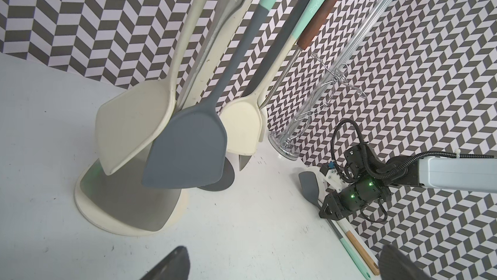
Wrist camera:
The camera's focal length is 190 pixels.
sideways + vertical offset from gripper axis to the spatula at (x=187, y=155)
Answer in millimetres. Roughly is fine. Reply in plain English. The gripper should go 104 millimetres to the left and 34 millimetres down.
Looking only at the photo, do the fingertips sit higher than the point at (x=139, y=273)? Yes.
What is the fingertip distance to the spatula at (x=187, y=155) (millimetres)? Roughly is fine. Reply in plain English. 174 millimetres in a straight line.
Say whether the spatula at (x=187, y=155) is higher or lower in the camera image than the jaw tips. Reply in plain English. In the camera image, the spatula at (x=187, y=155) appears higher than the jaw tips.
